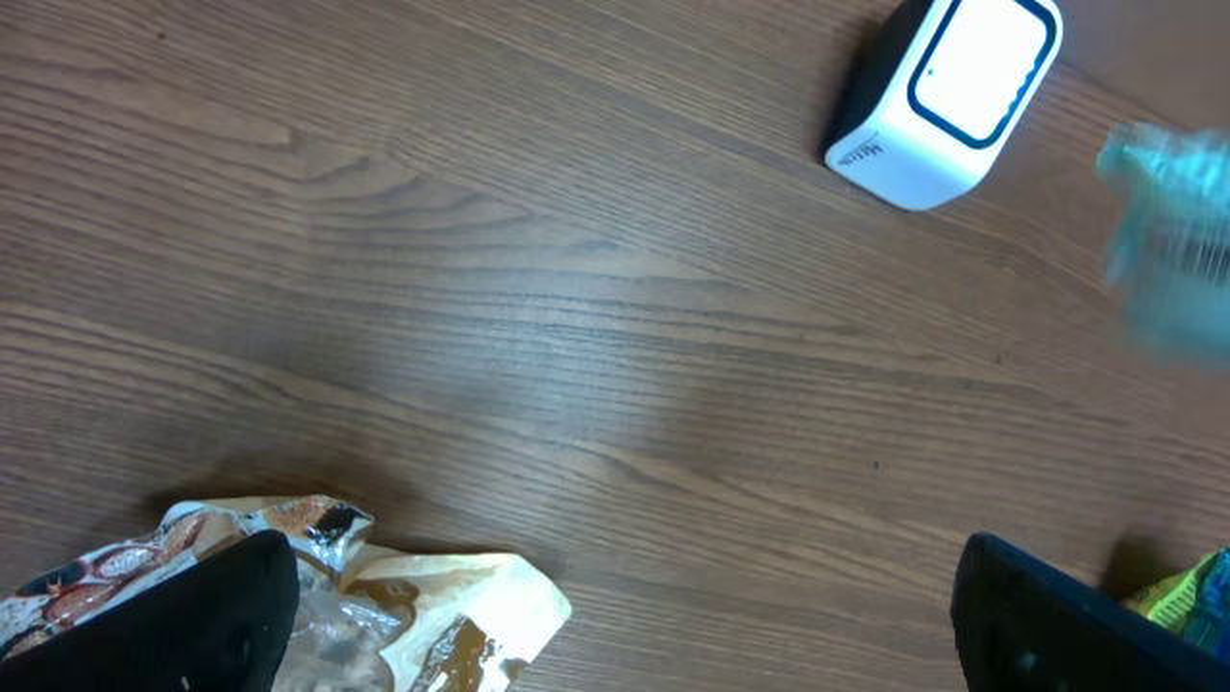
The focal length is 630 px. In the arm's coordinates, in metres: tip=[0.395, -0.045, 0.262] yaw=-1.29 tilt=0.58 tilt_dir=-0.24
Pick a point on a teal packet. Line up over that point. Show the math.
Teal packet: at (1163, 166)
Where the gripper would land: (468, 421)
Error right in the image ≈ 0.155 m
Error up in the image ≈ 0.085 m
Image right, in the arm's axes = (cos(yaw), sin(yaw)) = (cos(-1.29), sin(-1.29)) = (0.277, -0.961)
Image up, in the arm's axes = (-sin(yaw), cos(yaw)) = (0.961, 0.277)
Move = error right * image right + error up * image up = 0.155 * (0.277, -0.961) + 0.085 * (0.961, 0.277) = (0.125, -0.125) m
New position = tip + move = (0.395, -0.045) + (0.125, -0.125) = (0.520, -0.170) m
Distance to move = sqrt(0.125^2 + (-0.125)^2) = 0.177 m
Lined up to begin with (within 0.02 m)? 0.177 >= 0.02, so no
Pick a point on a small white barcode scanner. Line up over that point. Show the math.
Small white barcode scanner: at (958, 58)
Where the gripper would land: (468, 421)
Error right in the image ≈ 0.269 m
Error up in the image ≈ 0.215 m
Image right, in the arm's axes = (cos(yaw), sin(yaw)) = (cos(-1.29), sin(-1.29)) = (0.277, -0.961)
Image up, in the arm's axes = (-sin(yaw), cos(yaw)) = (0.961, 0.277)
Move = error right * image right + error up * image up = 0.269 * (0.277, -0.961) + 0.215 * (0.961, 0.277) = (0.281, -0.199) m
New position = tip + move = (0.395, -0.045) + (0.281, -0.199) = (0.676, -0.244) m
Distance to move = sqrt(0.281^2 + (-0.199)^2) = 0.344 m
Lined up to begin with (within 0.02 m)? 0.344 >= 0.02, so no
